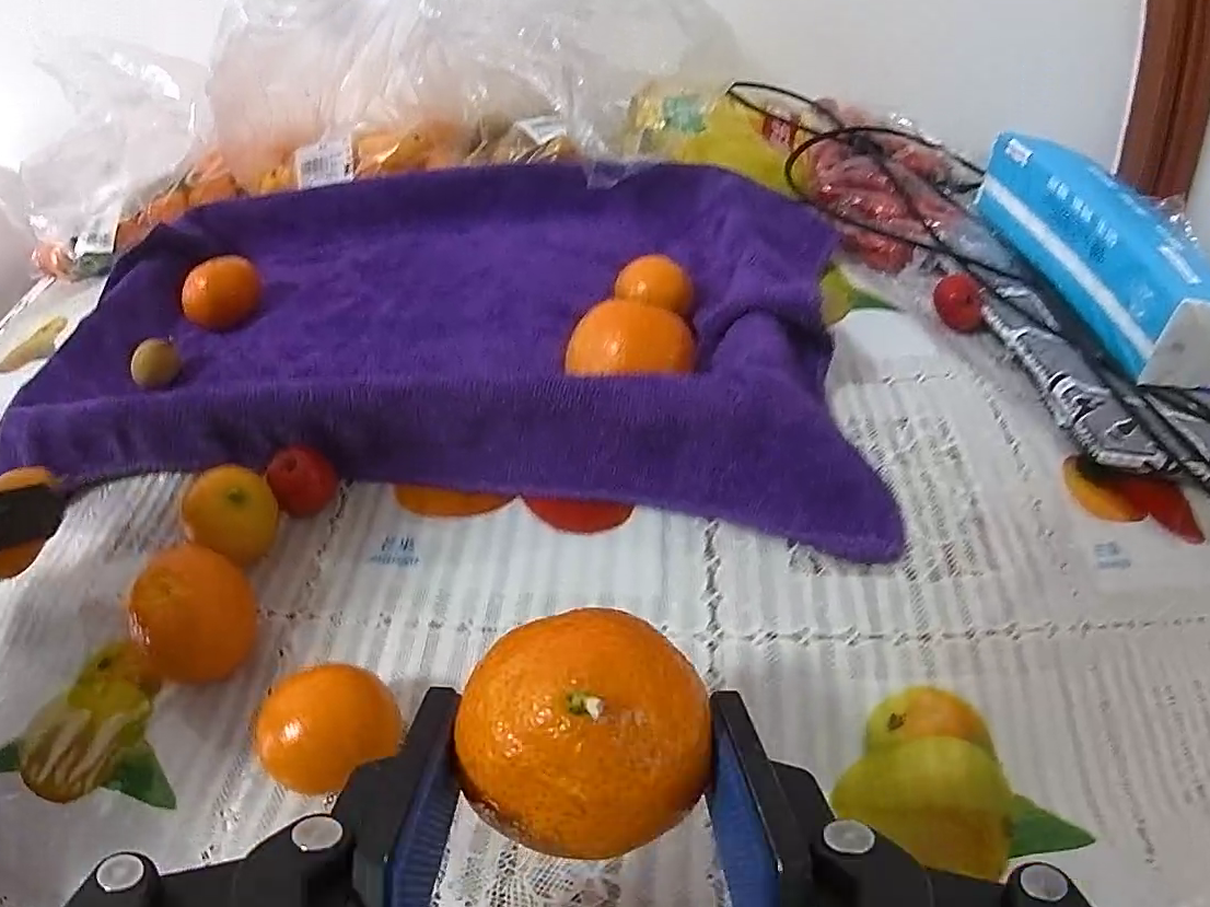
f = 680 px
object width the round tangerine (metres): 0.040
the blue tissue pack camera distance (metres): 0.230
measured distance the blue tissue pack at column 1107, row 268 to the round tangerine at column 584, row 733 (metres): 0.324
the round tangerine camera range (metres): 0.094
